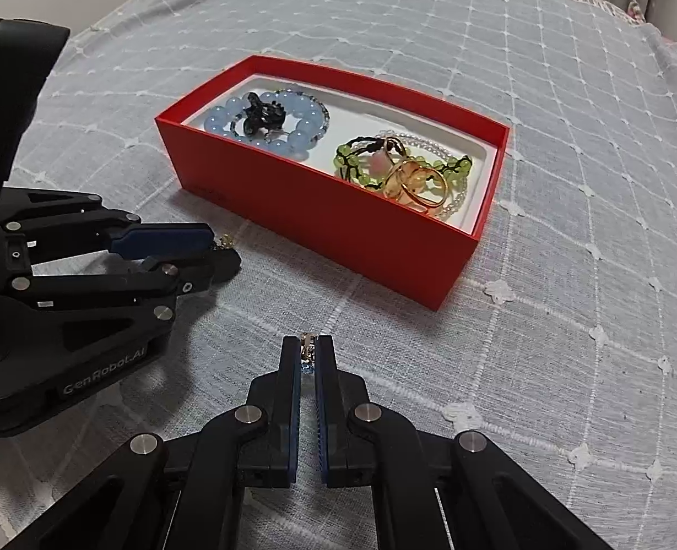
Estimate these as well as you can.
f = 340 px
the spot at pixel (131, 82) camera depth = 30.1 cm
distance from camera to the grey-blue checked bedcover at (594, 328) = 15.2 cm
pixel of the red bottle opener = Not in view
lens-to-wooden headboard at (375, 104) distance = Wooden headboard not found
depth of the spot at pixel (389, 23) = 42.8 cm
